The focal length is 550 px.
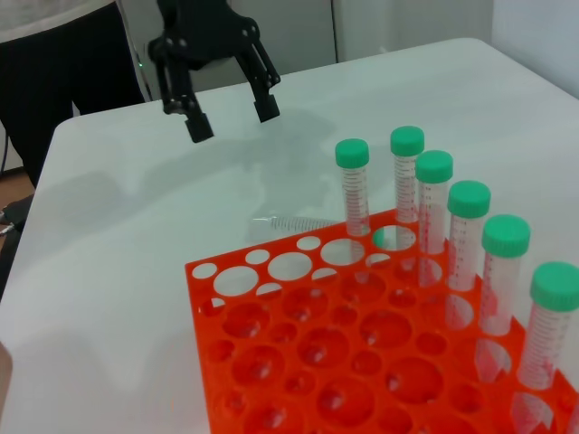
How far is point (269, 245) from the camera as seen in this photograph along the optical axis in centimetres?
38.7

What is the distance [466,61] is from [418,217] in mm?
440

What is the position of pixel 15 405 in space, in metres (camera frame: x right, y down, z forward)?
(-0.188, 0.126, 0.371)

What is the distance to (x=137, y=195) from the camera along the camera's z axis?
22.14 inches

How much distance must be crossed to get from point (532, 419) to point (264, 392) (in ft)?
0.445

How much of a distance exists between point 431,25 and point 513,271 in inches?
38.29

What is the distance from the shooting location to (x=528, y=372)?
0.270 metres

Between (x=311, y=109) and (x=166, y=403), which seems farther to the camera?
(x=311, y=109)

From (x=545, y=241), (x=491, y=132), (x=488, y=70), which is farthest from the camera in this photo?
(x=488, y=70)

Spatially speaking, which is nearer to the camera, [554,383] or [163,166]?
[554,383]

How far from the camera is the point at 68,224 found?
0.535 m

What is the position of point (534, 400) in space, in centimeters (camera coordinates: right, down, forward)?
(11.7, 9.0, 27.2)

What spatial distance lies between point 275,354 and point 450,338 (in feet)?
0.327

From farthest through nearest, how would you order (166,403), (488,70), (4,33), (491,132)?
(4,33), (488,70), (491,132), (166,403)

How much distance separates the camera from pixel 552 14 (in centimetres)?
64.0

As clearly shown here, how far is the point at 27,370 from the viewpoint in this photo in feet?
1.293

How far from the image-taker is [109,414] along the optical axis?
1.170 ft

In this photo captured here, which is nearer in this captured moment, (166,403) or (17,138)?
(166,403)

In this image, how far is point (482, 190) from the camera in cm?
29.2

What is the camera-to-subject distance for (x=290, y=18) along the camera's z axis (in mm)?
1960

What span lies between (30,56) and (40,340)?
2.794 ft

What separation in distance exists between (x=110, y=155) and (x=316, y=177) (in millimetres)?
251

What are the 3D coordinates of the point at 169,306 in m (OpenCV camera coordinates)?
(-0.098, 0.069, 0.429)
